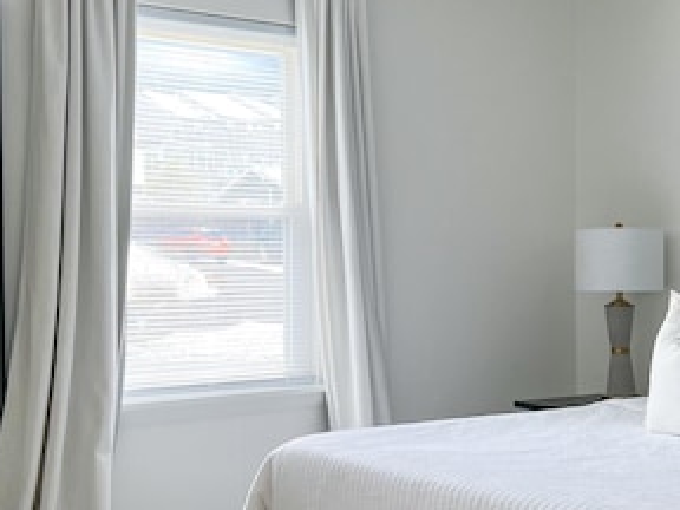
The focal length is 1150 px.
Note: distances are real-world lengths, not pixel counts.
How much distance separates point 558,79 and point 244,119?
59.6 inches

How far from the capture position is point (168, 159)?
4.11 m

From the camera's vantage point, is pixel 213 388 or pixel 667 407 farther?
pixel 213 388

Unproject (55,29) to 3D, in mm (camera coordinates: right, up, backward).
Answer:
(-895, 711, -3721)

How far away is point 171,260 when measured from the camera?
4.12 metres

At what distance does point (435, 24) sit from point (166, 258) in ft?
4.83

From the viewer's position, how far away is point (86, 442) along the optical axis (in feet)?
12.3

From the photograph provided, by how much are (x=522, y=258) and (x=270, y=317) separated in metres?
1.21

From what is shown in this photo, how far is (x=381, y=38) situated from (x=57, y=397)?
1.85 metres

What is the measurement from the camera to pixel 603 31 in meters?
4.89

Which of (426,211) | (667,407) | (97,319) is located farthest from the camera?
(426,211)

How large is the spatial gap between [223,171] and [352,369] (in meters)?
0.87

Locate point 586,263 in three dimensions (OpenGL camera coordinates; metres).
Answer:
(0.95, -0.03, -4.40)

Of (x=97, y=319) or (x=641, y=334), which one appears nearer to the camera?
(x=97, y=319)

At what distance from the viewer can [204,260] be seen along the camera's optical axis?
419 centimetres

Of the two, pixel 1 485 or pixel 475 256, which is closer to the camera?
pixel 1 485

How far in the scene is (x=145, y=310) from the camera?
407cm

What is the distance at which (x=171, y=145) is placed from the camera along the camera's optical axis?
4.11 m

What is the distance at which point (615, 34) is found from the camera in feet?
15.9

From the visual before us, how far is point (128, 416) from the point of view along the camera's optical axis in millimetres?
3960

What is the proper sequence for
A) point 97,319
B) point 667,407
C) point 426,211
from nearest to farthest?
point 667,407 → point 97,319 → point 426,211

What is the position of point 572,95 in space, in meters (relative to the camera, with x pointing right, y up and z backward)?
(1.03, 0.70, -5.03)

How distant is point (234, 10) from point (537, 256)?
1.69 metres
